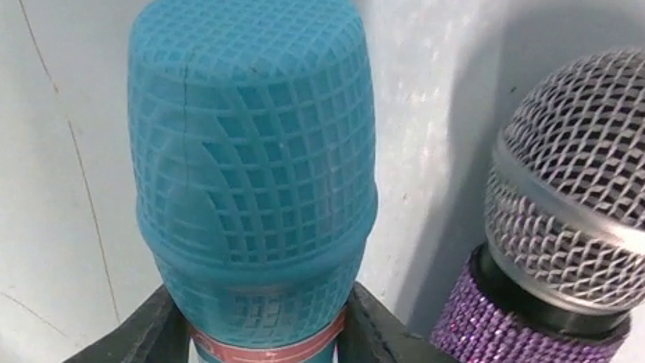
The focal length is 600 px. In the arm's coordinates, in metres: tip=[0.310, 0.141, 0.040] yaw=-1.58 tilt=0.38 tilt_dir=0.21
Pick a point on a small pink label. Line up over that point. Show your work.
Small pink label: at (246, 359)
Spot straight below the gripper: (264, 292)
Offset right in the picture ~ 0.000 m
Offset up in the picture ~ 0.006 m, after correcting for the viewing angle (in raw pixels, the point is below the landing spot)
Picture right, in the arm's axes = (cos(yaw), sin(yaw)) = (cos(-1.58), sin(-1.58)) = (-0.009, -1.000)
Picture up, in the arm's axes = (-sin(yaw), cos(yaw)) = (1.000, -0.009)
Move = offset right * picture right + offset up * picture up = 0.000 * (-0.009, -1.000) + 0.006 * (1.000, -0.009) = (0.006, 0.000) m
Target = tip + move = (0.310, 0.141) + (0.006, 0.000) = (0.316, 0.141) m
Length of the move = sqrt(0.006**2 + 0.000**2) = 0.006 m
Already lined up (within 0.02 m)? 0.006 < 0.02, so yes
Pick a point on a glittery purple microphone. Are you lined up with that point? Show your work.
Glittery purple microphone: at (627, 168)
Spot straight below the gripper: (264, 292)
Offset right in the picture ~ 0.070 m
Offset up in the picture ~ 0.042 m
Picture right, in the arm's axes = (cos(yaw), sin(yaw)) = (cos(-1.58), sin(-1.58)) = (-0.009, -1.000)
Picture up, in the arm's axes = (-sin(yaw), cos(yaw)) = (1.000, -0.009)
Move = offset right * picture right + offset up * picture up = 0.070 * (-0.009, -1.000) + 0.042 * (1.000, -0.009) = (0.041, -0.070) m
Target = tip + move = (0.310, 0.141) + (0.041, -0.070) = (0.351, 0.071) m
Length of the move = sqrt(0.041**2 + (-0.070)**2) = 0.081 m
Lined up (within 0.02 m)? 0.081 >= 0.02, so no
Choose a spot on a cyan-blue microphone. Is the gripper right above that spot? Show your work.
Cyan-blue microphone: at (250, 71)
Spot straight below the gripper: (264, 292)
Offset right in the picture ~ 0.002 m
Offset up in the picture ~ 0.066 m
Picture right, in the arm's axes = (cos(yaw), sin(yaw)) = (cos(-1.58), sin(-1.58)) = (-0.009, -1.000)
Picture up, in the arm's axes = (-sin(yaw), cos(yaw)) = (1.000, -0.009)
Move = offset right * picture right + offset up * picture up = 0.002 * (-0.009, -1.000) + 0.066 * (1.000, -0.009) = (0.066, -0.003) m
Target = tip + move = (0.310, 0.141) + (0.066, -0.003) = (0.376, 0.138) m
Length of the move = sqrt(0.066**2 + (-0.003)**2) = 0.066 m
Lined up (within 0.02 m)? 0.066 >= 0.02, so no
